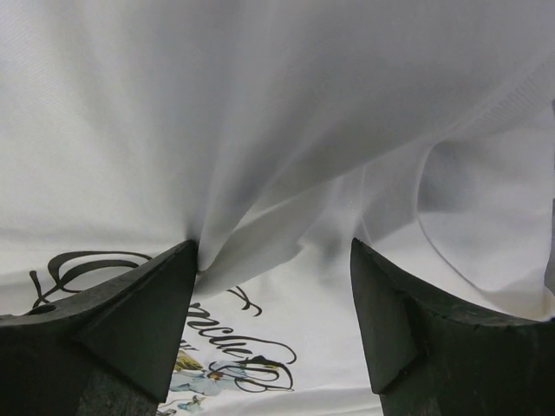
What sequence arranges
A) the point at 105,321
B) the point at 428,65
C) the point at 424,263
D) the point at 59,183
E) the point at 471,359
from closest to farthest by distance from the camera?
the point at 471,359 < the point at 105,321 < the point at 428,65 < the point at 59,183 < the point at 424,263

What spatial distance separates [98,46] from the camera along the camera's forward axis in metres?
0.093

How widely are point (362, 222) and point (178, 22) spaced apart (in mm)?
98

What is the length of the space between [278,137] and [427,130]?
0.051m

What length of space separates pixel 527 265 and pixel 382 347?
11.1cm

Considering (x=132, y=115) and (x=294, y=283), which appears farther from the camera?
(x=294, y=283)

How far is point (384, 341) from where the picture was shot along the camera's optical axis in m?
0.095

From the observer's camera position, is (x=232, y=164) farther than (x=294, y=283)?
No

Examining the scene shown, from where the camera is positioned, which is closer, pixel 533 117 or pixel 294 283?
pixel 533 117

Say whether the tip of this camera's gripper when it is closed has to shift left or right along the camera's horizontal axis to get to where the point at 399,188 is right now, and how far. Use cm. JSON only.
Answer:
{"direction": "right", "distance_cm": 5.0}

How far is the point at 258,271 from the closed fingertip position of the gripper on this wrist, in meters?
0.019

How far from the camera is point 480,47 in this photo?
9.7 centimetres

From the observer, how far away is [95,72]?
9.8 centimetres

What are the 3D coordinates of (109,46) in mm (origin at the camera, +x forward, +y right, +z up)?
(93, -48, 44)

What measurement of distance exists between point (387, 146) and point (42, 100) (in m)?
0.112

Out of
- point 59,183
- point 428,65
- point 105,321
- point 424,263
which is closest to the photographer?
point 105,321

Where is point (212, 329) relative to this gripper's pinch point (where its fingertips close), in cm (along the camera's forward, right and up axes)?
(4.6, -3.6, -5.3)

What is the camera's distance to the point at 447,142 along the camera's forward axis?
0.396 ft

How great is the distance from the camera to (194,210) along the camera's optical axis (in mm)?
134

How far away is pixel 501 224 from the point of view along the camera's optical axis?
0.147 meters

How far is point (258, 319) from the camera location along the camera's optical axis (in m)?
0.191

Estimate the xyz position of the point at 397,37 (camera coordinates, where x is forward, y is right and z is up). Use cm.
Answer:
(9.5, 3.2, 4.7)

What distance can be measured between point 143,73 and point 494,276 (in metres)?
0.178

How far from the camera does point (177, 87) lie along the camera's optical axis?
101mm

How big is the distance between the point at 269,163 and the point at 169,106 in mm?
37

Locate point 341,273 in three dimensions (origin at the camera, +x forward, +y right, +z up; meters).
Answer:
(0.165, 0.028, -0.032)

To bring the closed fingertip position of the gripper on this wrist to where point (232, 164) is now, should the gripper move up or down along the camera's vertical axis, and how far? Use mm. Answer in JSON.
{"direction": "up", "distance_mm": 33}
